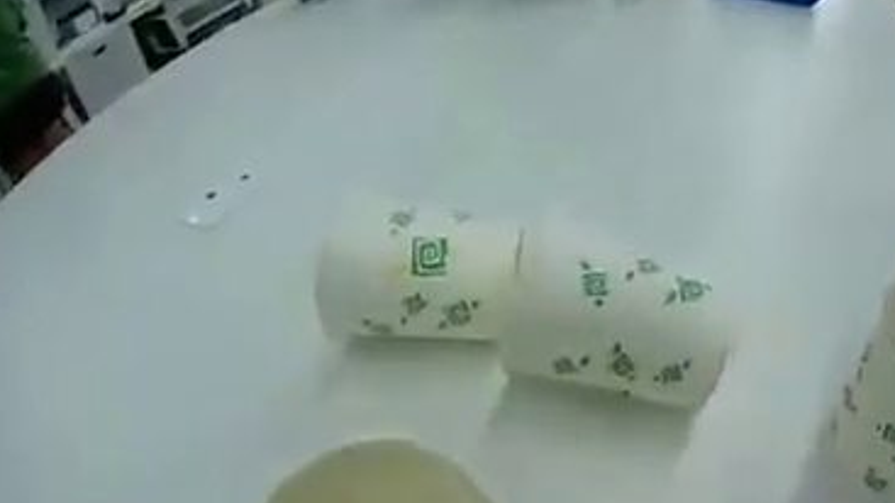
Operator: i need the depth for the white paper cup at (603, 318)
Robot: ~18.6 cm
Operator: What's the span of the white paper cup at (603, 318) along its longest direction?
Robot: ~8.3 cm
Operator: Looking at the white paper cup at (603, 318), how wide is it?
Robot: ~5.4 cm
